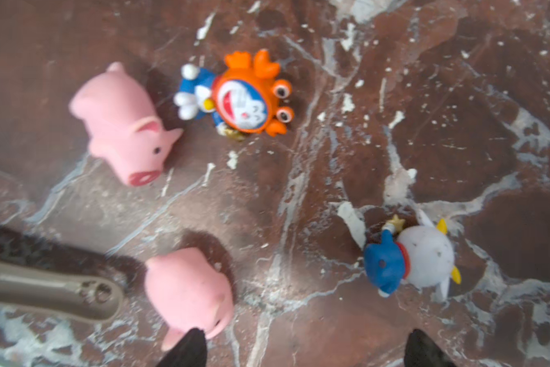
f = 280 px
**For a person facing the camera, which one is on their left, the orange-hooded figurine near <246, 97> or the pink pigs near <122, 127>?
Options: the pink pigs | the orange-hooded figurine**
the orange-hooded figurine

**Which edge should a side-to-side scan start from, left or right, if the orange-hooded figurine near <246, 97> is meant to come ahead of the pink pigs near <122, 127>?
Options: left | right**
right

